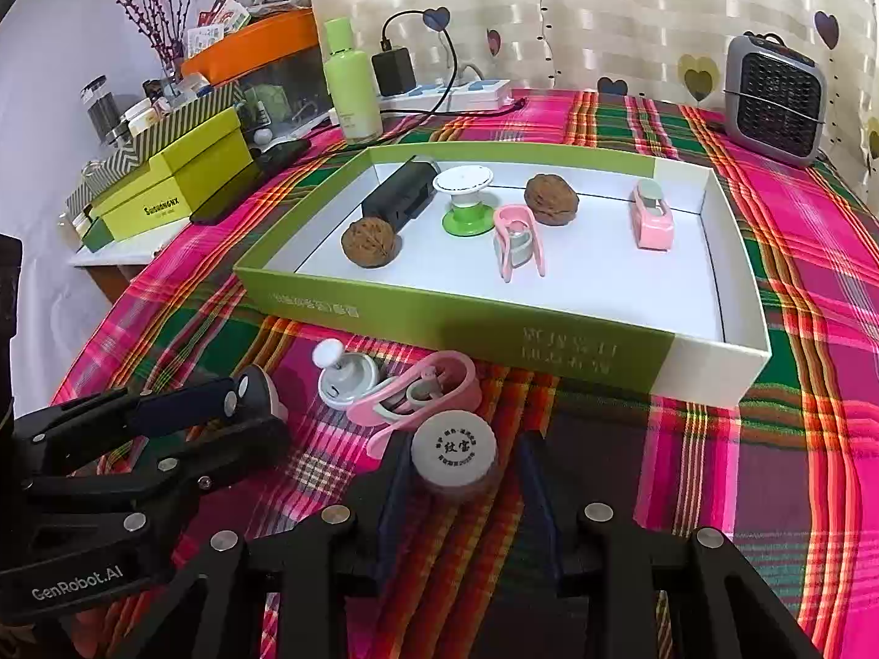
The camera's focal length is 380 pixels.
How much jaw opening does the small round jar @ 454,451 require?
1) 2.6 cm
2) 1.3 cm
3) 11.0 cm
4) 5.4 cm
1)

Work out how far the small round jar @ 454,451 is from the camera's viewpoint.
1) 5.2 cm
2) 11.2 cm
2)

